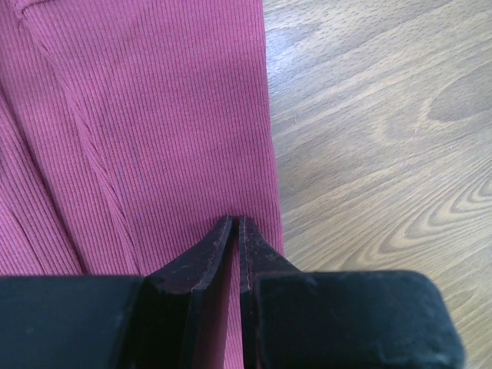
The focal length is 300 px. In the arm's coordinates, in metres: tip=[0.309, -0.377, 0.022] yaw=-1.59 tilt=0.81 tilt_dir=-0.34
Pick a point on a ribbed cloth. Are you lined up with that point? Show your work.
Ribbed cloth: at (154, 115)
Spot straight below the gripper: (235, 220)
Offset right in the image ≈ -0.037 m
Offset up in the image ≈ 0.050 m
Image right, in the arm's axes = (cos(yaw), sin(yaw)) = (cos(-1.59), sin(-1.59)) = (-0.019, -1.000)
Image up, in the arm's axes = (-sin(yaw), cos(yaw)) = (1.000, -0.019)
Move = offset right × image right + offset up × image up = -0.037 × (-0.019, -1.000) + 0.050 × (1.000, -0.019) = (0.051, 0.036) m
New position = tip + move = (0.309, -0.377) + (0.051, 0.036) = (0.360, -0.341) m
Length of the move = √(0.051² + 0.036²) = 0.062 m
Lined up (within 0.02 m)? 0.062 ≥ 0.02, so no
